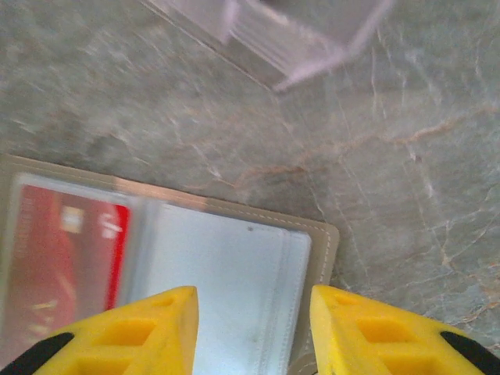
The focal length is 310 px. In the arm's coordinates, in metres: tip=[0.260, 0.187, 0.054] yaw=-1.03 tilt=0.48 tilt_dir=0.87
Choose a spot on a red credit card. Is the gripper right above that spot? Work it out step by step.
Red credit card: pixel (70, 237)
Where the gripper would land: (266, 272)
Error right in the picture ≈ -0.090 m
Error up in the picture ≈ 0.011 m
Picture right, in the arm's axes = (cos(yaw), sin(yaw)) = (cos(-1.03), sin(-1.03)) = (0.515, -0.857)
Picture up, in the arm's axes = (-sin(yaw), cos(yaw)) = (0.857, 0.515)
Move = error right × picture right + error up × picture up = -0.090 × (0.515, -0.857) + 0.011 × (0.857, 0.515) = (-0.037, 0.083) m
New position = tip + move = (0.260, 0.187) + (-0.037, 0.083) = (0.223, 0.270) m
Distance to move = √((-0.037)² + 0.083²) = 0.091 m
Lined up (within 0.02 m)? 0.091 ≥ 0.02, so no
